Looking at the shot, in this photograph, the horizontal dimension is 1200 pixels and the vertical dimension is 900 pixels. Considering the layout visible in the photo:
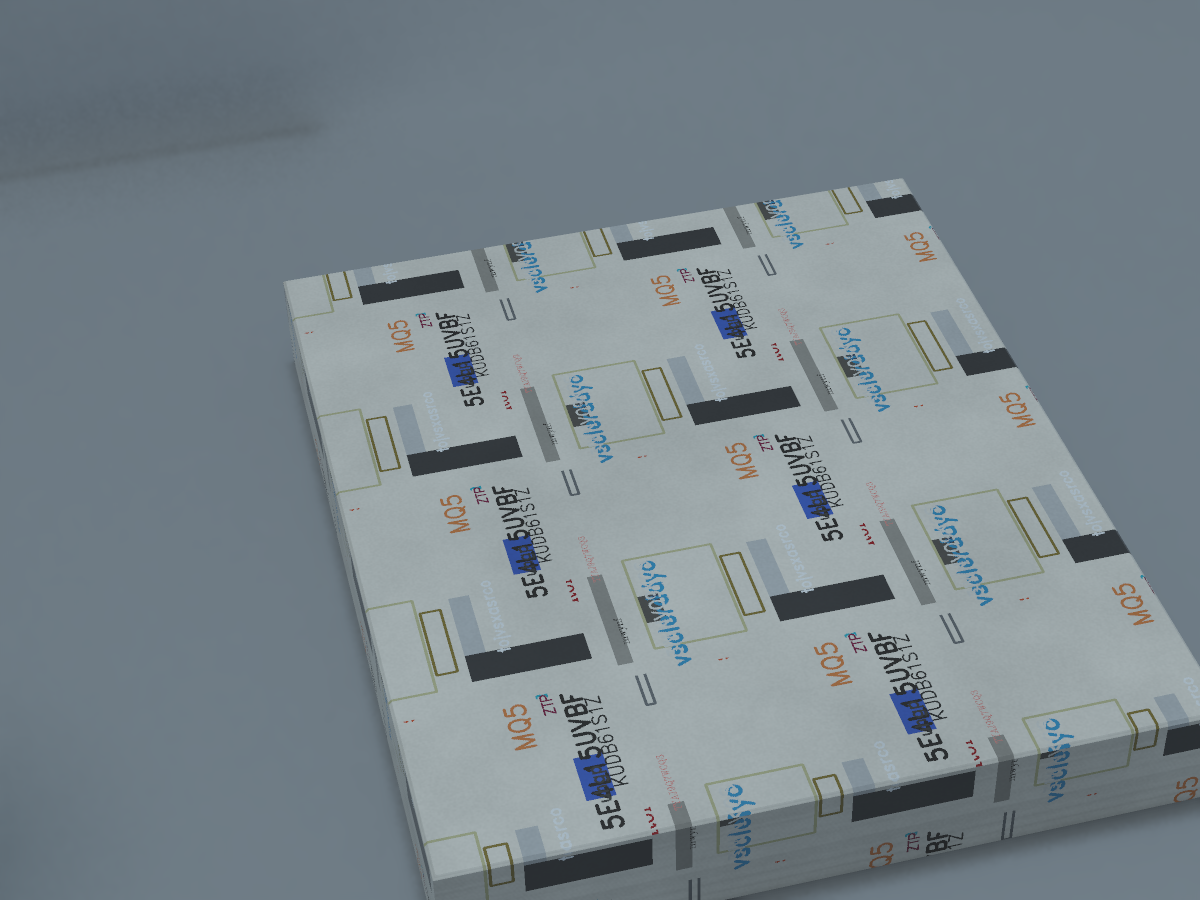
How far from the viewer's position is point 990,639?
0.572 m

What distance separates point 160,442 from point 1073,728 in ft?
0.892

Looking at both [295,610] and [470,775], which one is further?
[295,610]

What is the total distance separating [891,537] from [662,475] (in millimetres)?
61

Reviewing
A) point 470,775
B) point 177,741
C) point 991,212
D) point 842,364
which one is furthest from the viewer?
point 991,212

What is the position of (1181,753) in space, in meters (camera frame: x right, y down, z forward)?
(0.134, 0.070, 0.559)

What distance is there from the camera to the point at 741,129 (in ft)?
2.595

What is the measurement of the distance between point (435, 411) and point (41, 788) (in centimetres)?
14.1

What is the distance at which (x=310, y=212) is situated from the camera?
2.500 feet

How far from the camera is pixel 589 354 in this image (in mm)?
658

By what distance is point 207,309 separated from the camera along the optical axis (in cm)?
72.6

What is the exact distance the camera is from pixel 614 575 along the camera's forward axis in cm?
59.2

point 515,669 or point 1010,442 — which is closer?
point 515,669

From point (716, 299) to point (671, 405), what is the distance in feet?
0.156

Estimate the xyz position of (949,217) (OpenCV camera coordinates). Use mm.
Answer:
(108, -72, 751)

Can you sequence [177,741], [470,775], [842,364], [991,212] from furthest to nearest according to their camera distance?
1. [991,212]
2. [842,364]
3. [177,741]
4. [470,775]

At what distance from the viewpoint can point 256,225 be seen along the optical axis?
758 mm

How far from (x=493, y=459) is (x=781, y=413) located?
0.077 meters

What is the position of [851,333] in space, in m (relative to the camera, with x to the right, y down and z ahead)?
(0.068, -0.032, 0.662)

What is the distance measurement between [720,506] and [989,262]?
6.56 inches

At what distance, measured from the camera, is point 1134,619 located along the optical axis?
0.576m

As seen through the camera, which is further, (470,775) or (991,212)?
(991,212)

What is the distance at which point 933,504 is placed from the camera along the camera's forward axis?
23.96 inches
